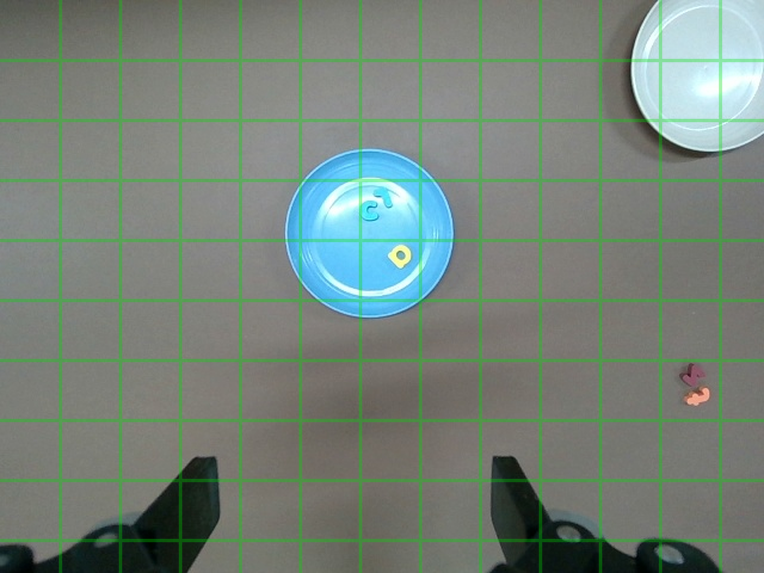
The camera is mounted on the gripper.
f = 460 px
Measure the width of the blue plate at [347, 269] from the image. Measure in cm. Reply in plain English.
The true width of the blue plate at [347, 269] is 20.0 centimeters.
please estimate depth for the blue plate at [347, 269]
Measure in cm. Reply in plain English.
The blue plate at [347, 269] sits 56.6 centimeters from the camera.
